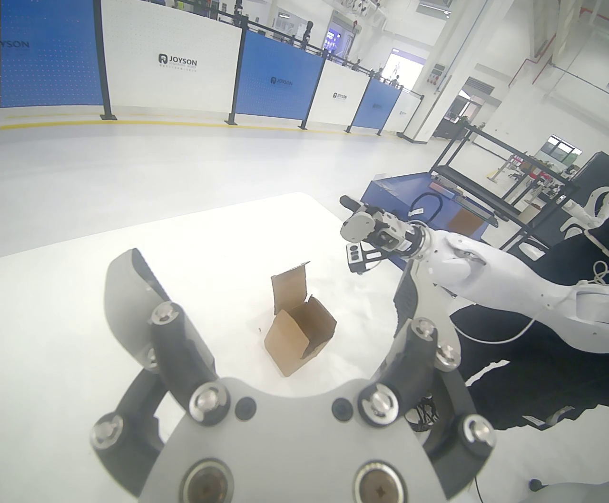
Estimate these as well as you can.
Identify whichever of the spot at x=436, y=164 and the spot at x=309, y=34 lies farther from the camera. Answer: The spot at x=309, y=34 is the farther one.
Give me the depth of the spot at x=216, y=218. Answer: Close to 0.65 m.
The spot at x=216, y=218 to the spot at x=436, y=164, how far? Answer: About 1.71 m.
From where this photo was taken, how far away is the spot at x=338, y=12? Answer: It's roughly 4.46 m from the lens.
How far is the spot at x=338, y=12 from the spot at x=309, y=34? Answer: My estimate is 1.10 m.
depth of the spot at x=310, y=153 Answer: Around 3.28 m.
